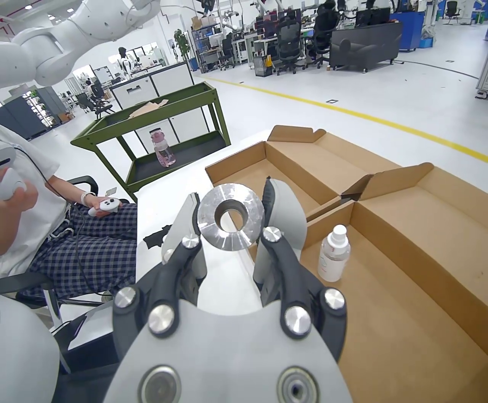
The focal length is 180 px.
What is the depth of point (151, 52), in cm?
513.9
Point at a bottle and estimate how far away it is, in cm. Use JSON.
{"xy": [333, 253], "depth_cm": 24.6}
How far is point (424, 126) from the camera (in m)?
1.528
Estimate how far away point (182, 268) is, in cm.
7.7
